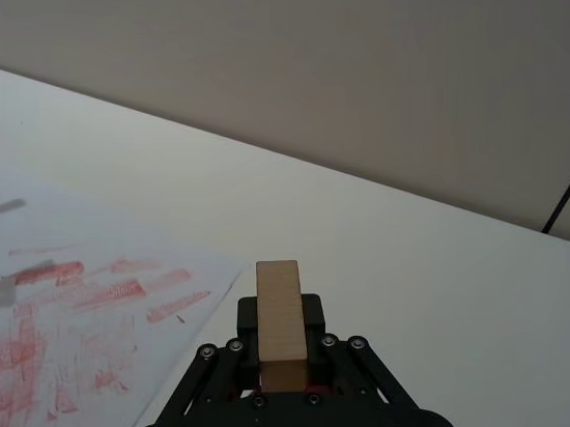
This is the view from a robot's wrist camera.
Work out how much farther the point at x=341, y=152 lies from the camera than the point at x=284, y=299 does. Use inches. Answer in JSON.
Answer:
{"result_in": 9.7}
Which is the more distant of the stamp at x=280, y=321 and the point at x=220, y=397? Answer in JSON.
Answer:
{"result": "stamp at x=280, y=321"}
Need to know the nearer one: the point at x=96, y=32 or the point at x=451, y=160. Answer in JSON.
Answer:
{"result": "point at x=451, y=160"}
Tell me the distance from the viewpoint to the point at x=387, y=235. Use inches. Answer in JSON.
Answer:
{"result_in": 12.6}
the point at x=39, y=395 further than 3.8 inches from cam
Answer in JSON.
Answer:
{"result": true}
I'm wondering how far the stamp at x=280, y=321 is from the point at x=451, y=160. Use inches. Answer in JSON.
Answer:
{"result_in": 10.9}
